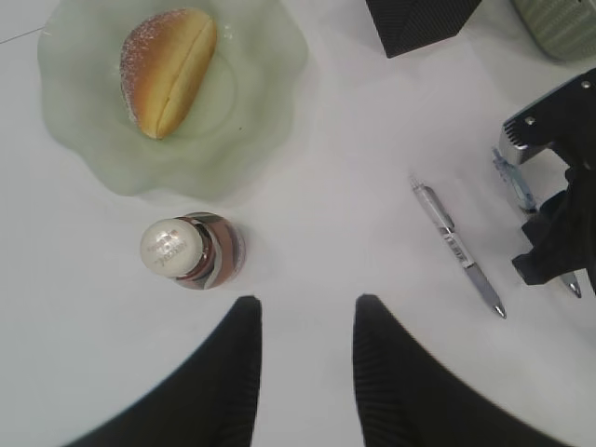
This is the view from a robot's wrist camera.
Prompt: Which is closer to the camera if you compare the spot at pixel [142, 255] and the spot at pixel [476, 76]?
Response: the spot at pixel [142, 255]

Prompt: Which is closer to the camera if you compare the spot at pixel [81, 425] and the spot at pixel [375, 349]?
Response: the spot at pixel [375, 349]

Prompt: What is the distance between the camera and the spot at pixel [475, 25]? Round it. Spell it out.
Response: forty-four centimetres

